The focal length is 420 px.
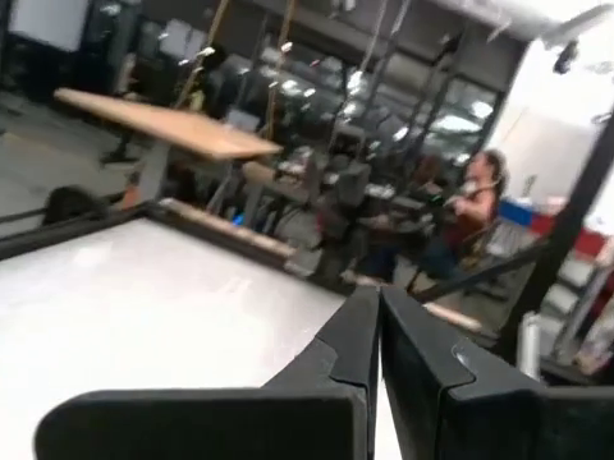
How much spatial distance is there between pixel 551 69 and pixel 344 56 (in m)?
1.887

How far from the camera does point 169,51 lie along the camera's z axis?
412.4 centimetres

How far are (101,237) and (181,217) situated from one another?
21.1 centimetres

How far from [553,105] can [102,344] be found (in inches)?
160.94

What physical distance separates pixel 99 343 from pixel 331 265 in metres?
0.442

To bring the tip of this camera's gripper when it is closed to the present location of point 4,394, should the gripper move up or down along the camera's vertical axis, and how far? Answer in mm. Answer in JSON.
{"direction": "down", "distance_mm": 98}

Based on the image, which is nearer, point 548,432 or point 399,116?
point 548,432

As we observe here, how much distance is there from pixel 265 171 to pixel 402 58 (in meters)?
2.407

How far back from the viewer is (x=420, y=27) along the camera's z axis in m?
3.893

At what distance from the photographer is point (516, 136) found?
3.600 m

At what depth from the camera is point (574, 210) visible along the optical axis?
0.696 meters

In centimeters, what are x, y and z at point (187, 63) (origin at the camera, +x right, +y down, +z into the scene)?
(-114.7, -161.6, 412.0)

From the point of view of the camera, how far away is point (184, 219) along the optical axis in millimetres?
874

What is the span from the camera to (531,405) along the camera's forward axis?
1.38 inches

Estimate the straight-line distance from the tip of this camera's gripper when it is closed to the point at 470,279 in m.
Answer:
0.743

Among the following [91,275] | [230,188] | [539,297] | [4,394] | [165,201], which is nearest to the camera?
[4,394]

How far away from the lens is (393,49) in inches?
154.60

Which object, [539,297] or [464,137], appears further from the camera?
[464,137]

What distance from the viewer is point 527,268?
2.447ft

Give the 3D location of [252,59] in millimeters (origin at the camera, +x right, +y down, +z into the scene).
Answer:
(-520, -1664, 4104)

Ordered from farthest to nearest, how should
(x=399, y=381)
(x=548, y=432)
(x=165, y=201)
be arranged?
(x=165, y=201) > (x=399, y=381) > (x=548, y=432)

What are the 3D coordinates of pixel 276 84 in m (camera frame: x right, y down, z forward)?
(-0.283, -1.414, 4.088)

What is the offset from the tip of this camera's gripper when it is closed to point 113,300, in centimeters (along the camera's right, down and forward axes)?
(-24.2, 6.2, 38.8)

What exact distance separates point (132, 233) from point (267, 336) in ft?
1.125

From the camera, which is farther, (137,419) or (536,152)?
(536,152)

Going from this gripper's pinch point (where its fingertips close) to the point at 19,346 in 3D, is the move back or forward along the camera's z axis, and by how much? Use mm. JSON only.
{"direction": "forward", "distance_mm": 257}

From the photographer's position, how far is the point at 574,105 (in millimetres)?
3441
